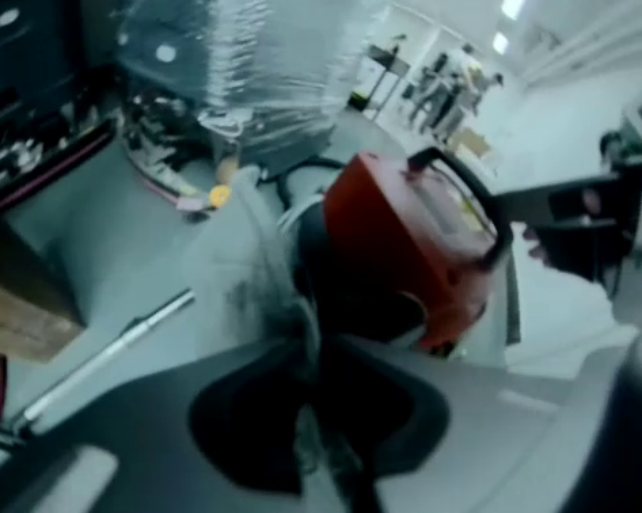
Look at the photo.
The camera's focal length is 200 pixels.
1. Please report the distance between the lens and pixel (278, 213). [cm]
Around 63.3 cm
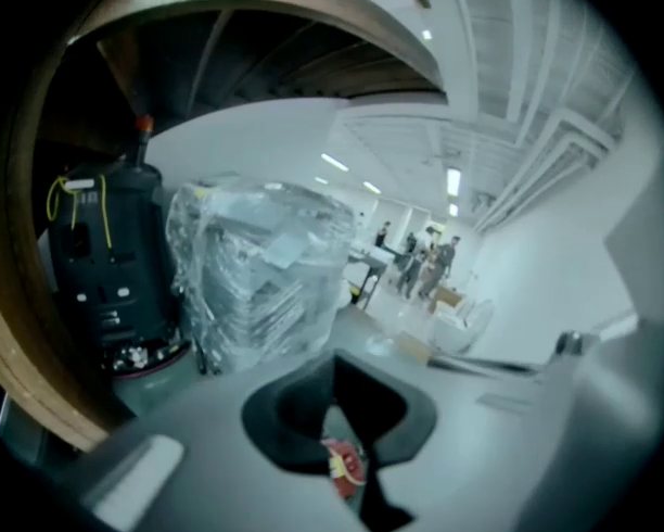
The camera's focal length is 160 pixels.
2. Please report the distance between the lens and pixel (309, 174). [cm]
Around 186.5 cm
